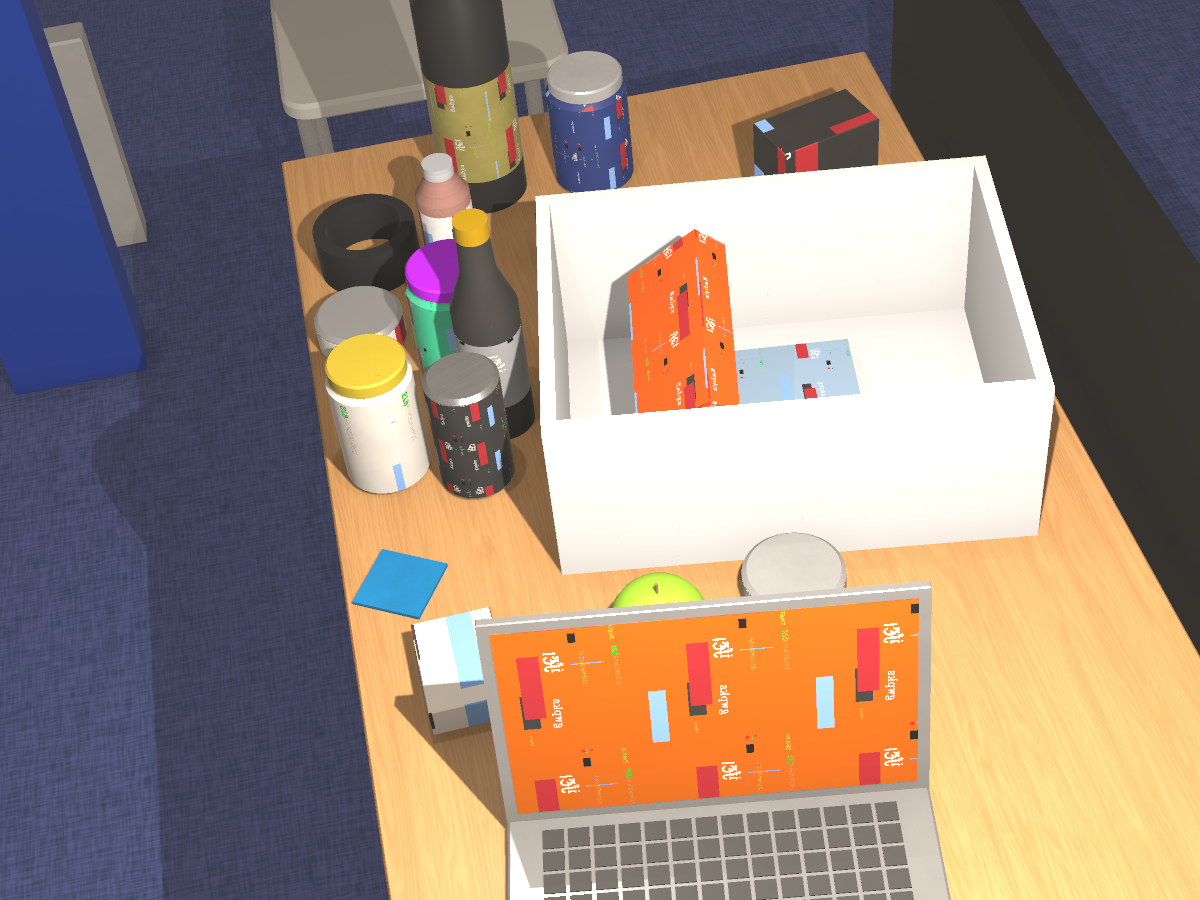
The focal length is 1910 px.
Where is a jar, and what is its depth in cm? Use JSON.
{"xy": [589, 122], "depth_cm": 189.6}
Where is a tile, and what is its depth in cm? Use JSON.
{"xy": [400, 584], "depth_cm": 161.2}
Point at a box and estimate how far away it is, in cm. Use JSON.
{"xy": [452, 670], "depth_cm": 151.1}
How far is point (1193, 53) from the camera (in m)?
3.528
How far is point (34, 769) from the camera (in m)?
2.594
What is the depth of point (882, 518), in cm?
157.4
